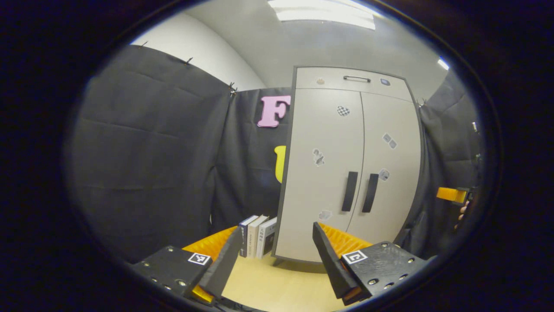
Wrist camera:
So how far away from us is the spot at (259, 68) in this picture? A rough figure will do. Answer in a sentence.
The spot at (259, 68) lies at roughly 212 cm from the camera.
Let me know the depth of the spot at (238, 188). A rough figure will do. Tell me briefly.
The camera depth at the spot at (238, 188) is 115 cm.
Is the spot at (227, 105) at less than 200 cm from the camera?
yes
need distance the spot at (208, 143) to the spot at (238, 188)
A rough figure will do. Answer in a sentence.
The distance separating the spot at (208, 143) and the spot at (238, 188) is roughly 52 cm.
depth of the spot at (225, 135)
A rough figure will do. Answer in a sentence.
Relative to the camera, the spot at (225, 135) sits at a depth of 121 cm.
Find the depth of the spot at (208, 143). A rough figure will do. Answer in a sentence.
Along the camera's viewing axis, the spot at (208, 143) is 111 cm out.
